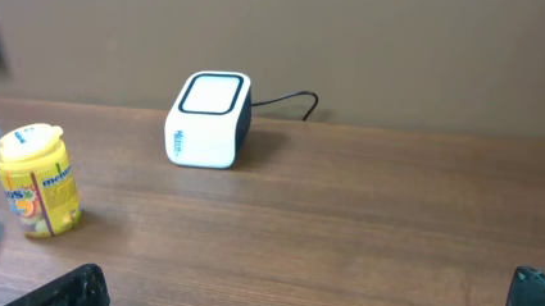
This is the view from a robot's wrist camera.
Relative to my fingers, the can is on my left.
